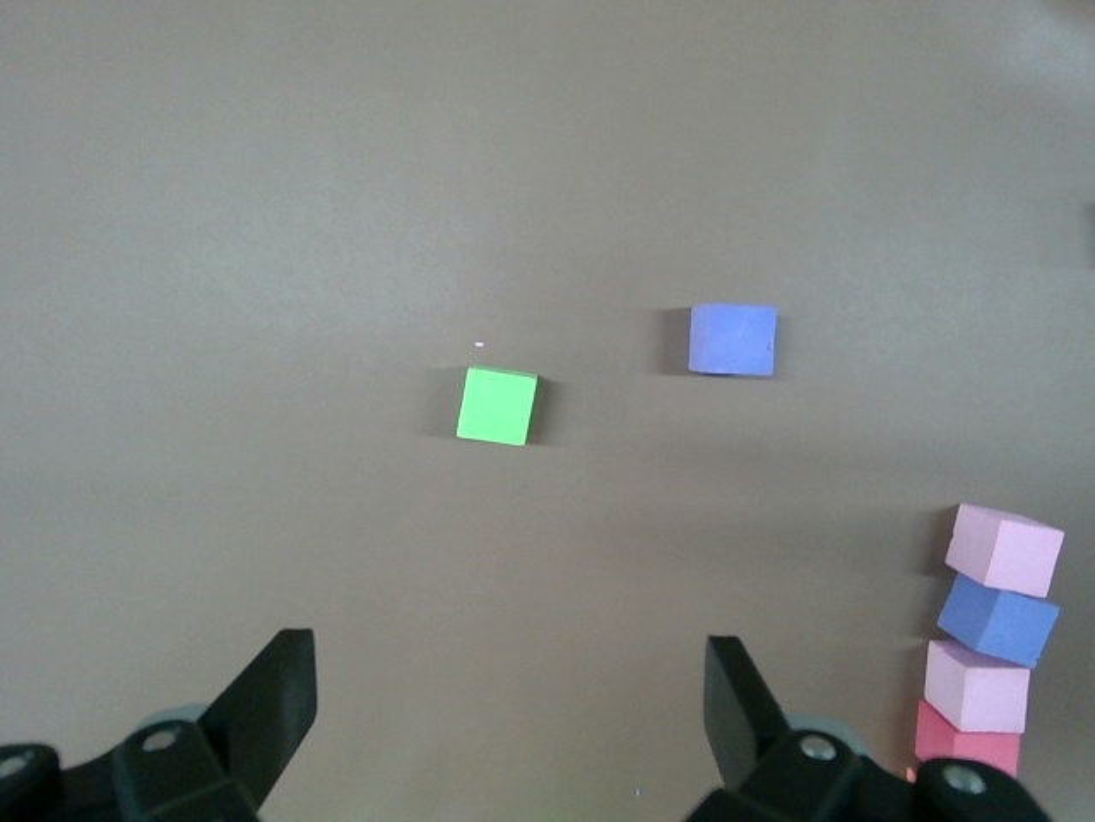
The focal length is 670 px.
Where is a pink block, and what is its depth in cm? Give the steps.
Position in the image: (1010, 552)
Opposite edges: (994, 588), (1013, 515)
Size in the image = sqrt((1013 - 994)**2 + (588 - 515)**2) = 75 px
Physical size ~ 6.7 cm
Depth = focal length * physical size / size in the image = 670 * 6.7 / 75 = 59.9 cm
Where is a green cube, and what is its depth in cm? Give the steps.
Position in the image: (497, 410)
Opposite edges: (491, 441), (502, 370)
Size in the image = sqrt((502 - 491)**2 + (441 - 370)**2) = 72 px
Physical size ~ 6.2 cm
Depth = focal length * physical size / size in the image = 670 * 6.2 / 72 = 57.7 cm
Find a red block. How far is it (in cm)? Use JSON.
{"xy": [941, 740], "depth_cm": 63.6}
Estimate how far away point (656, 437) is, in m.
0.634
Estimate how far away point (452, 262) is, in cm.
61.4
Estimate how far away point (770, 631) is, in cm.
65.7
